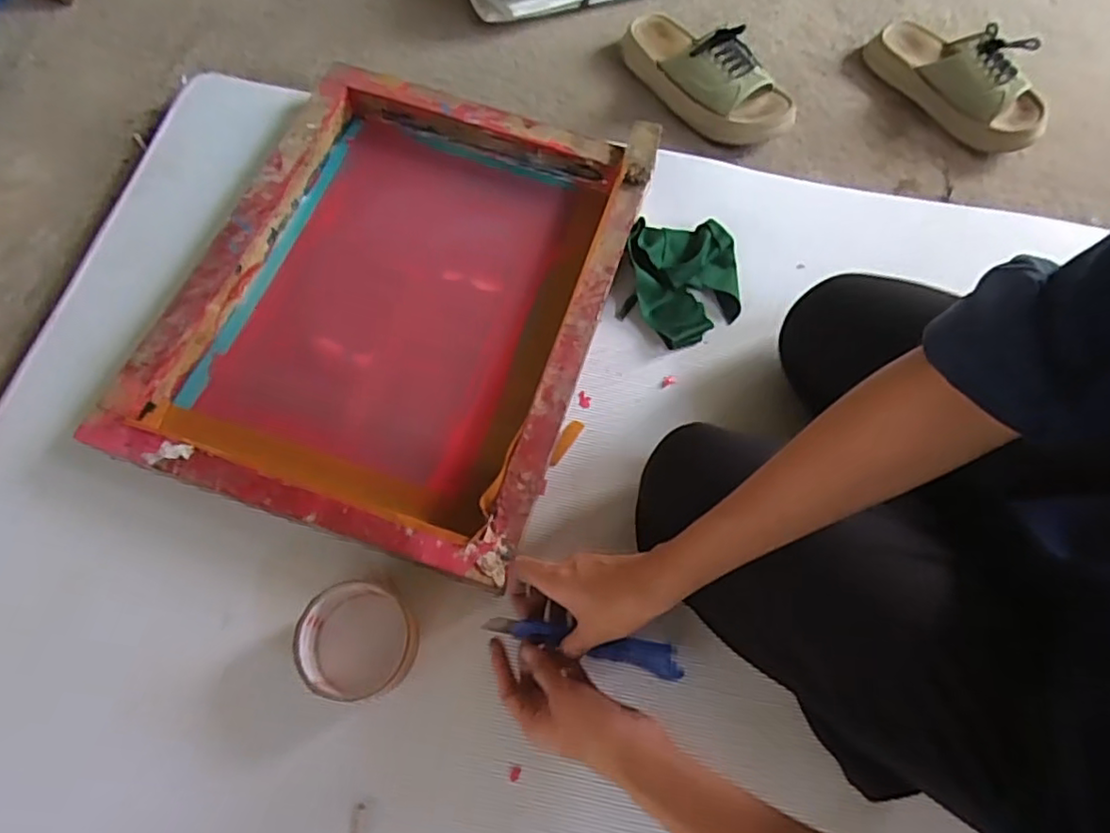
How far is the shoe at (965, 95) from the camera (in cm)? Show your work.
Edges: (862, 49), (1039, 49)
True span across the line of sight ≈ 22.2 cm
Span in the image = 1039 - 862 = 177 px
Focal length ≈ 630 px
Depth = focal length × true span / span in the image = 630 × 22.2 / 177 = 79.0 cm
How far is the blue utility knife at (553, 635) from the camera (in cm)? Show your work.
Edges: (490, 619), (684, 672)
True span across the line of sight ≈ 15.0 cm
Span in the image = √((684 - 490)² + (672 - 619)²) = 201 px
Depth = focal length × true span / span in the image = 630 × 15.0 / 201 = 47.0 cm
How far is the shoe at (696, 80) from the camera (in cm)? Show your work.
Edges: (652, 13), (776, 137)
True span across the line of sight ≈ 21.4 cm
Span in the image = √((776 - 652)² + (137 - 13)²) = 175 px
Depth = focal length × true span / span in the image = 630 × 21.4 / 175 = 77.0 cm
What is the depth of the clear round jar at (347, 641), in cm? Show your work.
Edges: (292, 641), (418, 641)
True span across the line of sight ≈ 9.6 cm
Span in the image = 418 - 292 = 126 px
Depth = focal length × true span / span in the image = 630 × 9.6 / 126 = 48.0 cm
